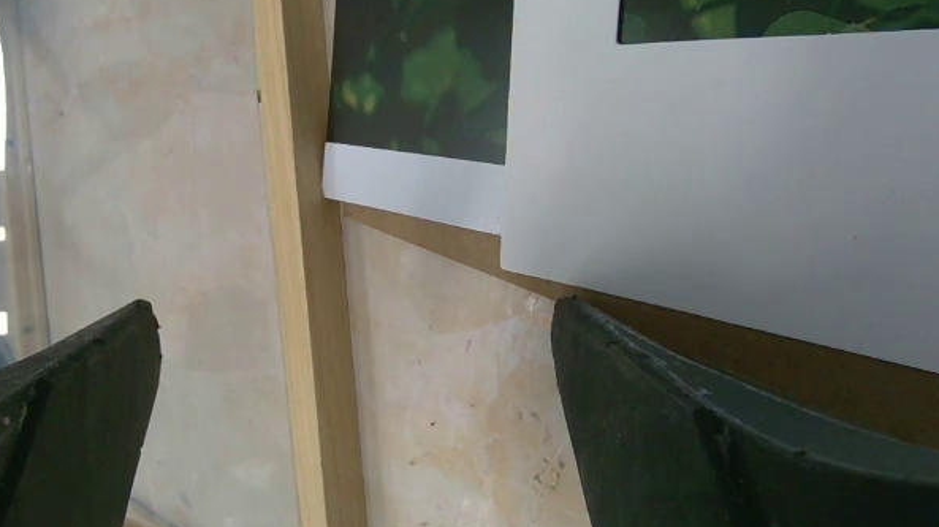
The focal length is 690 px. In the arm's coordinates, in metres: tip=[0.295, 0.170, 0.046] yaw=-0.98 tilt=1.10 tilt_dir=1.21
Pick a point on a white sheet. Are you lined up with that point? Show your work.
White sheet: at (783, 185)
Going straight down, the gripper lands at: (467, 297)
Gap right in the picture ≈ 0.072 m
Gap up in the picture ≈ 0.029 m
Picture right, in the arm's axes = (cos(yaw), sin(yaw)) = (cos(-0.98), sin(-0.98)) = (0.557, -0.830)
Picture up, in the arm's axes = (-sin(yaw), cos(yaw)) = (0.830, 0.557)
Move = gap right · picture right + gap up · picture up = 0.072 · (0.557, -0.830) + 0.029 · (0.830, 0.557) = (0.064, -0.044) m
Target = tip + move = (0.295, 0.170) + (0.064, -0.044) = (0.359, 0.126) m
Length of the move = √(0.064² + (-0.044)²) = 0.078 m
Lined up (within 0.02 m)? 0.078 ≥ 0.02, so no
